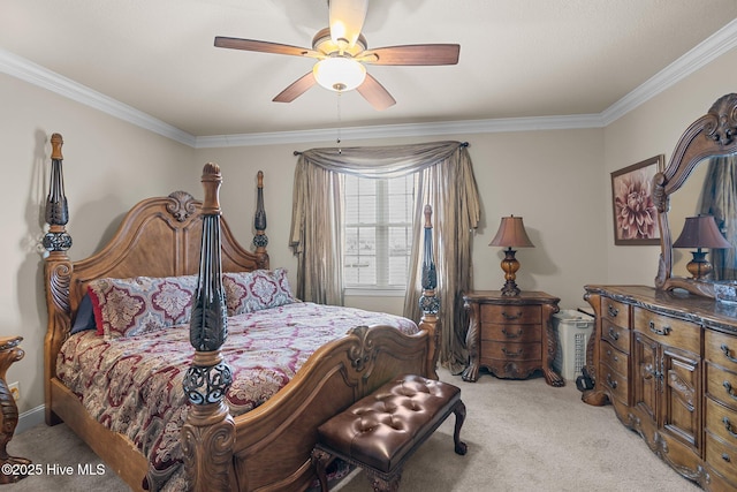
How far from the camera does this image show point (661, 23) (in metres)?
2.00

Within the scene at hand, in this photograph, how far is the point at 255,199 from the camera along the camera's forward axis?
13.5 feet

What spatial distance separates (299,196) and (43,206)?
7.01ft

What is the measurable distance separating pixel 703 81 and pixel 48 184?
15.4 feet

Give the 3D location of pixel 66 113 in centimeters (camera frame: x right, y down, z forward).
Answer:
(-238, -104, 271)

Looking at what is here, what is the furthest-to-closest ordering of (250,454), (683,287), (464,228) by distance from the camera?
1. (464,228)
2. (683,287)
3. (250,454)

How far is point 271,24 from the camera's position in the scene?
200cm

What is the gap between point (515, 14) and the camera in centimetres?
190

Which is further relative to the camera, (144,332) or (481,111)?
(481,111)

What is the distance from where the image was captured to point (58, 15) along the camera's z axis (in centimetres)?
190

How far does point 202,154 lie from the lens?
13.6 feet

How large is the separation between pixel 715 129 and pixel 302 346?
9.07 feet

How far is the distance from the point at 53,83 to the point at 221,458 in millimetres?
3034

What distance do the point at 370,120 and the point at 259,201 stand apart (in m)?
1.55

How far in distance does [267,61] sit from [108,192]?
6.27 feet

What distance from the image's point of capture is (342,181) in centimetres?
393

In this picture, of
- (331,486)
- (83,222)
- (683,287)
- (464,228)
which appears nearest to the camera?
(331,486)

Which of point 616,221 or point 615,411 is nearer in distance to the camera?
point 615,411

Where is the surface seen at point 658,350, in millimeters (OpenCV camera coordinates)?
(1689, 611, 2002)

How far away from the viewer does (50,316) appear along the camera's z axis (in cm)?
246

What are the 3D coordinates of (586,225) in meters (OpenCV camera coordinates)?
(2.24, -0.21, 3.53)

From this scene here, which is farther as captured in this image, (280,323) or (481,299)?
(481,299)

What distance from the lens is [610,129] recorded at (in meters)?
3.39
